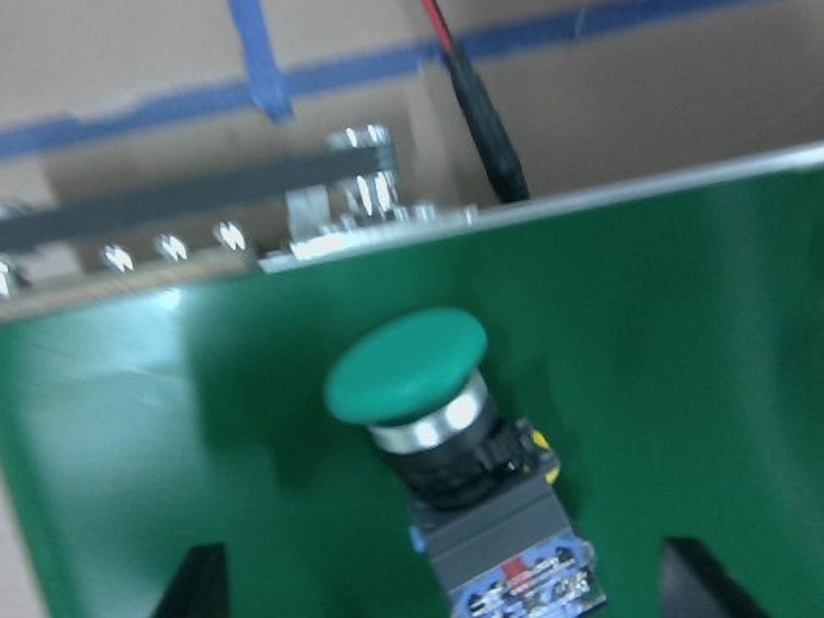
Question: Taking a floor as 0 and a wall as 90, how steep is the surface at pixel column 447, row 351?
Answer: 32 degrees

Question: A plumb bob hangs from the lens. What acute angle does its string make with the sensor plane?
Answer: 76 degrees

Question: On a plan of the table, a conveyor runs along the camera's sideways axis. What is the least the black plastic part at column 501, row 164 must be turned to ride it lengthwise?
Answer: 64 degrees

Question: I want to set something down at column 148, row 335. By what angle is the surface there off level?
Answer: 2 degrees

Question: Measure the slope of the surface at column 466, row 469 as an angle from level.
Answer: 7 degrees

